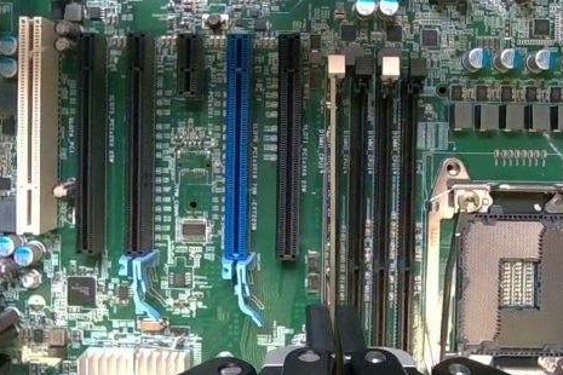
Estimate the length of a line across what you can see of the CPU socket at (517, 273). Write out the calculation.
True size ≈ 5.8 cm
Edge pixels: (516, 355), (519, 215)
Size in the image = √((519 - 516)² + (355 - 215)²) = 140 px
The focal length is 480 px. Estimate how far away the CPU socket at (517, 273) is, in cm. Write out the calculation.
Distance from the camera = focal length × true size / size in the image = 480 × 5.8 / 140 = 19.9 cm
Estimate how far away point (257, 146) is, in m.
0.199
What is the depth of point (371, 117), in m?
0.196
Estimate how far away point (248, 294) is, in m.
0.189
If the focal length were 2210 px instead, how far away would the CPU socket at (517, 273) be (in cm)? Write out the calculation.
Distance from the camera = focal length × true size / size in the image = 2210 × 5.8 / 140 = 91.6 cm
